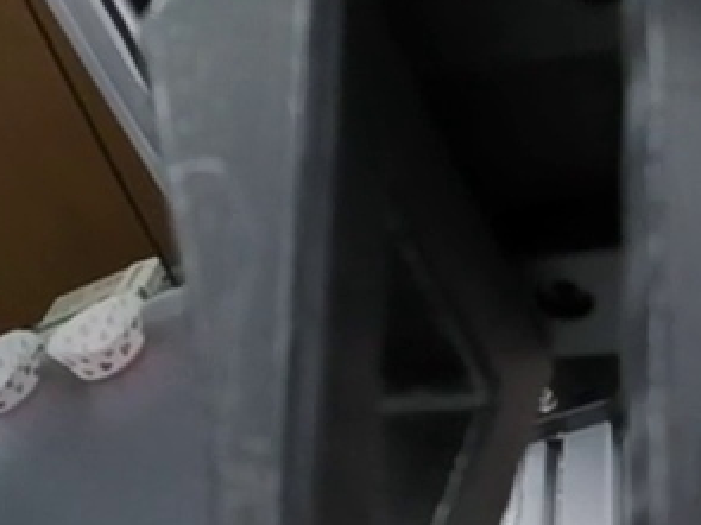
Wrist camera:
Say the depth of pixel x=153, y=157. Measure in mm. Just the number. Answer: 821
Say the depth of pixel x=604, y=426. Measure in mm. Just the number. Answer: 501
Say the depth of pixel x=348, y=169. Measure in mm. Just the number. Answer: 100
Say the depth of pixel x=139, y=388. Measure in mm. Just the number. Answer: 756
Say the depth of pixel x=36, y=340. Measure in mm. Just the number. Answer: 849
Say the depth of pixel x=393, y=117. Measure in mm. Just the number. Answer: 111
